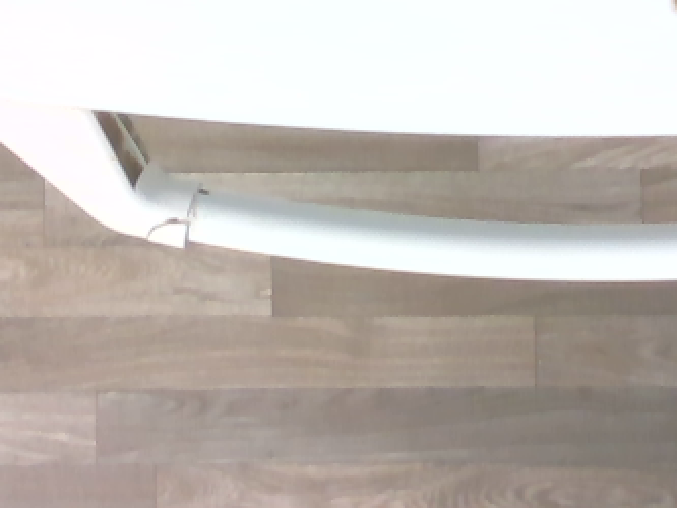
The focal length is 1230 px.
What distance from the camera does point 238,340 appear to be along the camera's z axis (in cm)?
114.8

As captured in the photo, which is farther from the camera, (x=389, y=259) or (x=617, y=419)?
(x=617, y=419)

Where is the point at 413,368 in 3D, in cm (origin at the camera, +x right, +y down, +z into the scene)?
(7.0, 10.7, 114.7)

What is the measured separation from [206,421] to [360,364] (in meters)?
0.152

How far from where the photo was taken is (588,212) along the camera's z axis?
3.797ft

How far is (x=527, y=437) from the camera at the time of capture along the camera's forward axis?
114.4cm

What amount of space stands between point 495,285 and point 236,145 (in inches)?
10.88

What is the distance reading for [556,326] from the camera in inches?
45.26

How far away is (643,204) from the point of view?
115.7 centimetres

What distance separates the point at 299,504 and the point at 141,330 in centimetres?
21.8

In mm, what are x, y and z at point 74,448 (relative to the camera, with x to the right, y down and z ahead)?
(-244, 179, 1143)

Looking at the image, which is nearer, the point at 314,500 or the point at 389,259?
the point at 389,259

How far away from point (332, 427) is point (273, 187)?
23.1 centimetres

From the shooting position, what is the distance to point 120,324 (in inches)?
45.23

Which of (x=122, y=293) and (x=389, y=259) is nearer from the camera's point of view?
(x=389, y=259)

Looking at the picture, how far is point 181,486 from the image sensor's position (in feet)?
3.745

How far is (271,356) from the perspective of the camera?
114.8 cm

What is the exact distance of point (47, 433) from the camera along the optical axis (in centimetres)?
114.4

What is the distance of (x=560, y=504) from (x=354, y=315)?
25.5 cm

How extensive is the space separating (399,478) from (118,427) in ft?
0.864

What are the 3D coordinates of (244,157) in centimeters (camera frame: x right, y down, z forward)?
(-8.8, -9.1, 116.1)
